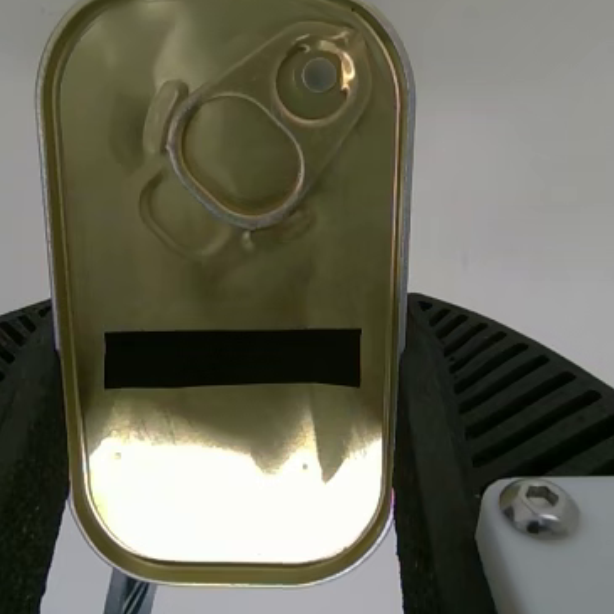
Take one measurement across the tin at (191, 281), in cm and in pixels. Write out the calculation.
Actual size ~ 5.3 cm
Opposite edges: (52, 281), (406, 281)
Size in pixels = 406 - 52 = 354 px
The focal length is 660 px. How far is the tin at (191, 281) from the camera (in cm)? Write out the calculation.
Distance = focal length * actual size / size in pixels = 660 * 5.3 / 354 = 9.9 cm
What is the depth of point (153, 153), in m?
0.095
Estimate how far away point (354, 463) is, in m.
0.104
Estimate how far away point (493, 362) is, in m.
0.096
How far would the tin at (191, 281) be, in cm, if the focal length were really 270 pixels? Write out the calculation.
Distance = focal length * actual size / size in pixels = 270 * 5.3 / 354 = 4.0 cm
